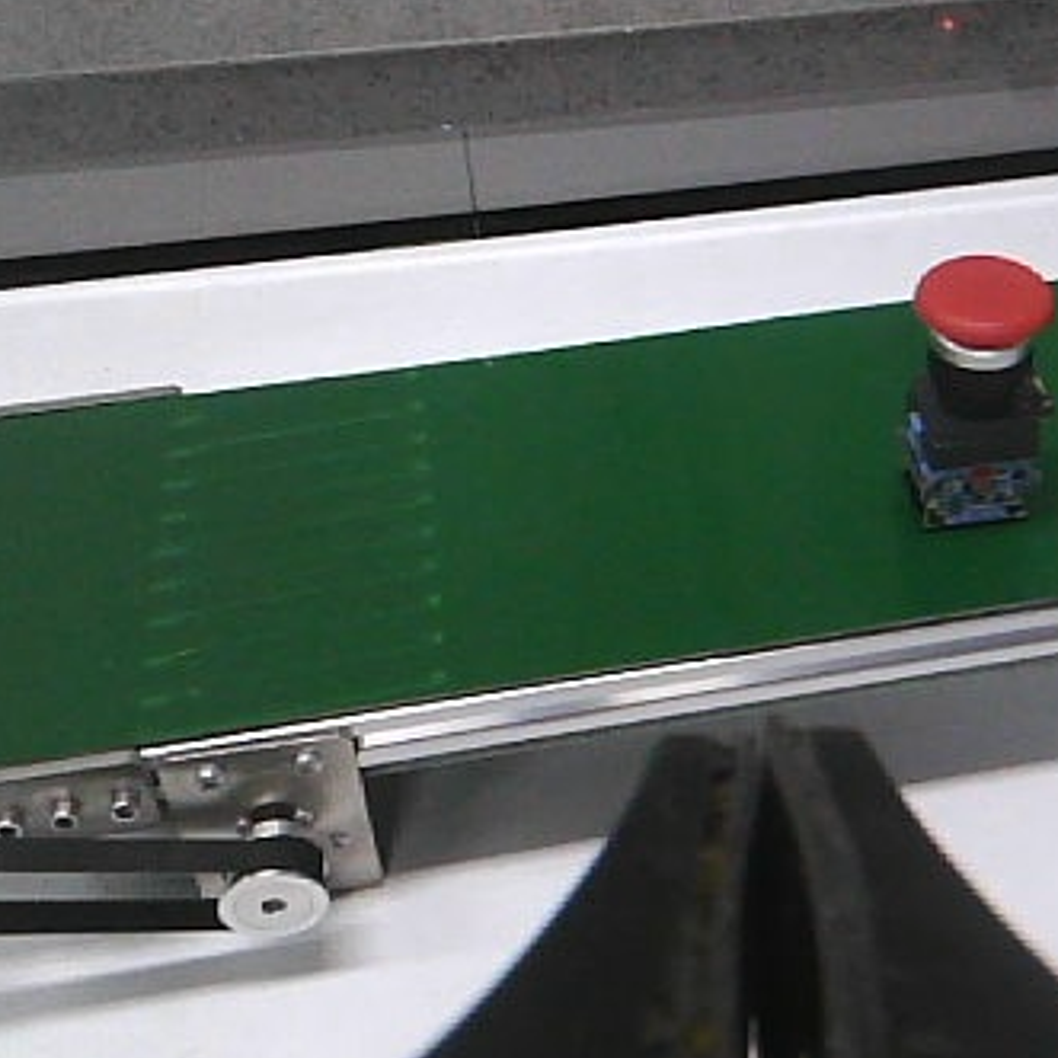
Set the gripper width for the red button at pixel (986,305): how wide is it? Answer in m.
About 0.036 meters

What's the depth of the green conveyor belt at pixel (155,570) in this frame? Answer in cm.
About 45.4 centimeters

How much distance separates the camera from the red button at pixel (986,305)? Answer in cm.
About 42.6 centimeters

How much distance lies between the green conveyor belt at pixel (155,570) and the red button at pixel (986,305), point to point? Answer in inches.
About 9.8 inches

